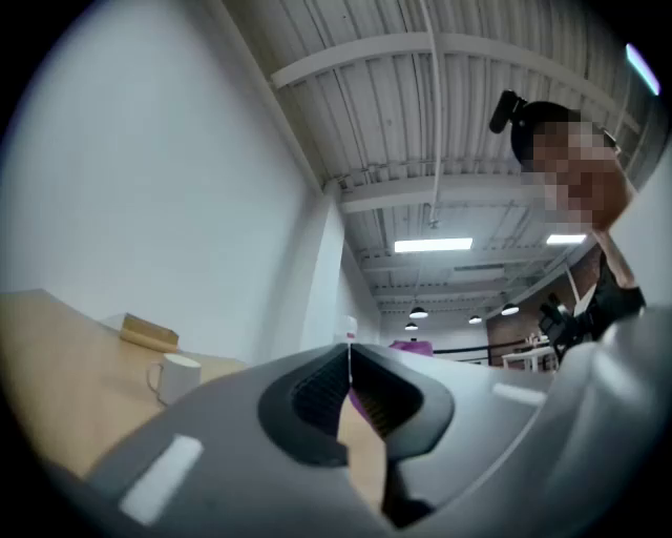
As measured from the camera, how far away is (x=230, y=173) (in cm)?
75.0

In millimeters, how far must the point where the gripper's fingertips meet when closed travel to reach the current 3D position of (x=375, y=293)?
4653

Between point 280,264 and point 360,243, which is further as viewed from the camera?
point 360,243

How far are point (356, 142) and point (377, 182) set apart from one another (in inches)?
22.78

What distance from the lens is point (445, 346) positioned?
3.93 meters

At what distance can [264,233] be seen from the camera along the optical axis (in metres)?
1.03

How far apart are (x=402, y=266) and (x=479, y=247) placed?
1.66 m

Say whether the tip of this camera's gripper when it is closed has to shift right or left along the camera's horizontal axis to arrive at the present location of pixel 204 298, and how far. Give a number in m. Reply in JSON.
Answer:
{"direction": "left", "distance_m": 0.693}

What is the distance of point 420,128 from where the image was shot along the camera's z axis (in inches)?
48.35

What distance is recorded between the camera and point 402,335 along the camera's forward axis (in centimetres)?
444.4

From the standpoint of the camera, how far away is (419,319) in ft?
15.03

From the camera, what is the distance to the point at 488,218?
6.544 feet

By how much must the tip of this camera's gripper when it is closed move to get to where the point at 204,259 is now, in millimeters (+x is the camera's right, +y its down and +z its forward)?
(-703, -91, 523)

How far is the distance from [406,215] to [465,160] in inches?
44.77

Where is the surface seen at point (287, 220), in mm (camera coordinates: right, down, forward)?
(-490, -398, 1278)

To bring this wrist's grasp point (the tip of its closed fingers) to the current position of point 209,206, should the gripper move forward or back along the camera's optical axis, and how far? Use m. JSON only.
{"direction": "forward", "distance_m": 0.539}

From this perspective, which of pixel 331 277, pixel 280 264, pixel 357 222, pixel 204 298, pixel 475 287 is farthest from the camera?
pixel 475 287

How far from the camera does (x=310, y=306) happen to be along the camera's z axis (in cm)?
112.8

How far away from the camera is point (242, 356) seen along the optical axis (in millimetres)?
765

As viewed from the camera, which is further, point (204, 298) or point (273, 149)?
point (273, 149)

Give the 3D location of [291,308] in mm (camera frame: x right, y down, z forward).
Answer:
(-395, 311, 1121)

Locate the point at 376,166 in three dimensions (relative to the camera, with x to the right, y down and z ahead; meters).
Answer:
(0.379, -1.198, 1.691)

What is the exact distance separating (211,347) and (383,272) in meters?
3.73

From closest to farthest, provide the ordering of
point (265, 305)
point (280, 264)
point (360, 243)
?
point (265, 305) → point (280, 264) → point (360, 243)

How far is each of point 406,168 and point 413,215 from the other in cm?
80.9

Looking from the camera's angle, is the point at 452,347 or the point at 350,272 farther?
the point at 452,347

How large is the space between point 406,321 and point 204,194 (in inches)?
207.76
